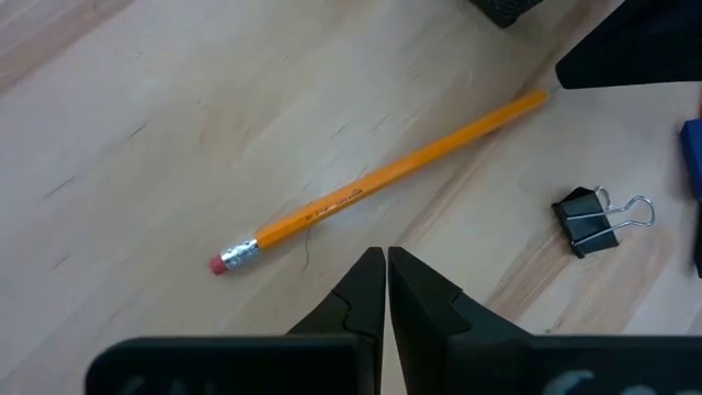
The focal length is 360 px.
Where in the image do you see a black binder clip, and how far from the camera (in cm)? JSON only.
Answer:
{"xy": [593, 217], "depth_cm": 18.6}

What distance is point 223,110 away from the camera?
0.468ft

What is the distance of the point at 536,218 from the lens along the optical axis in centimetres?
18.9

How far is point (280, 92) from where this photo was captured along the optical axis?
0.150 meters

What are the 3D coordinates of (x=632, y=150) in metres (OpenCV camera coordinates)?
(0.166, -0.030, 0.210)

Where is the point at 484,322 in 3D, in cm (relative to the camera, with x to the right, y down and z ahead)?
(2.3, 2.1, 6.2)

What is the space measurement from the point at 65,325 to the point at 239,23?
13.2cm

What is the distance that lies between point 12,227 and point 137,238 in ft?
0.127

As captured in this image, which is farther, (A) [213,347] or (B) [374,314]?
(B) [374,314]

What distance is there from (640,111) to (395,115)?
161 mm

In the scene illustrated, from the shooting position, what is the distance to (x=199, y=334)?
140 millimetres

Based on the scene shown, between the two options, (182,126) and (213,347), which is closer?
(213,347)

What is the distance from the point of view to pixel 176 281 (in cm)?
13.7

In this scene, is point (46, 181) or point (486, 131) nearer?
point (46, 181)

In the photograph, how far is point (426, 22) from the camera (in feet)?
0.558

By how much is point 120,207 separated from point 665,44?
0.743 ft

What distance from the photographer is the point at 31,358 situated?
0.123m

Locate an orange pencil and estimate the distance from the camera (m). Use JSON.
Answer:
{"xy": [373, 188], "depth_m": 0.158}

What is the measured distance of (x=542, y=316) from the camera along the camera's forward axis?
189 mm
